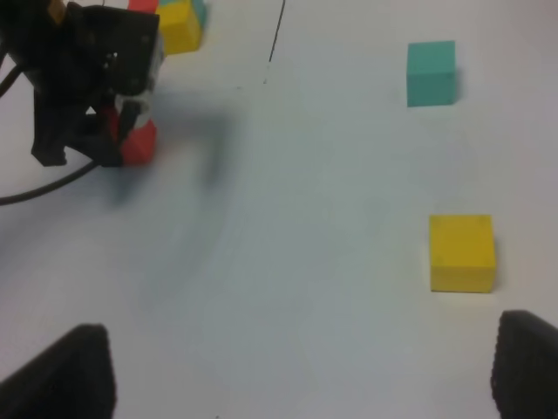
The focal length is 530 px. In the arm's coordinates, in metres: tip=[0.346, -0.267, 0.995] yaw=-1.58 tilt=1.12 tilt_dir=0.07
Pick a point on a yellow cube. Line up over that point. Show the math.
Yellow cube: at (462, 253)
Going straight down, the gripper lands: below the picture
Error right in the picture ≈ 0.089 m
Error up in the picture ≈ 0.141 m
Picture right, in the arm's axes = (cos(yaw), sin(yaw)) = (cos(-1.58), sin(-1.58)) = (-0.009, -1.000)
Picture up, in the arm's axes = (-sin(yaw), cos(yaw)) = (1.000, -0.009)
Move = error right * picture right + error up * picture up = 0.089 * (-0.009, -1.000) + 0.141 * (1.000, -0.009) = (0.140, -0.090) m
New position = tip + move = (0.346, -0.267) + (0.140, -0.090) = (0.486, -0.357) m
Distance to move = sqrt(0.140^2 + (-0.090)^2) = 0.166 m
Lined up before moving (within 0.02 m)? 0.166 >= 0.02, so no
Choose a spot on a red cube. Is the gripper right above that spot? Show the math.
Red cube: at (139, 140)
Going straight down, the gripper lands: below the picture
Error right in the picture ≈ -0.146 m
Error up in the picture ≈ 0.293 m
Picture right, in the arm's axes = (cos(yaw), sin(yaw)) = (cos(-1.58), sin(-1.58)) = (-0.009, -1.000)
Picture up, in the arm's axes = (-sin(yaw), cos(yaw)) = (1.000, -0.009)
Move = error right * picture right + error up * picture up = -0.146 * (-0.009, -1.000) + 0.293 * (1.000, -0.009) = (0.294, 0.143) m
New position = tip + move = (0.346, -0.267) + (0.294, 0.143) = (0.640, -0.124) m
Distance to move = sqrt(0.294^2 + 0.143^2) = 0.327 m
Lined up (within 0.02 m)? 0.327 >= 0.02, so no
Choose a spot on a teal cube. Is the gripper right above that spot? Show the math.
Teal cube: at (431, 74)
Going straight down, the gripper lands: below the picture
Error right in the picture ≈ 0.103 m
Error up in the picture ≈ 0.309 m
Picture right, in the arm's axes = (cos(yaw), sin(yaw)) = (cos(-1.58), sin(-1.58)) = (-0.009, -1.000)
Picture up, in the arm's axes = (-sin(yaw), cos(yaw)) = (1.000, -0.009)
Move = error right * picture right + error up * picture up = 0.103 * (-0.009, -1.000) + 0.309 * (1.000, -0.009) = (0.308, -0.106) m
New position = tip + move = (0.346, -0.267) + (0.308, -0.106) = (0.654, -0.373) m
Distance to move = sqrt(0.308^2 + (-0.106)^2) = 0.326 m
Lined up (within 0.02 m)? 0.326 >= 0.02, so no
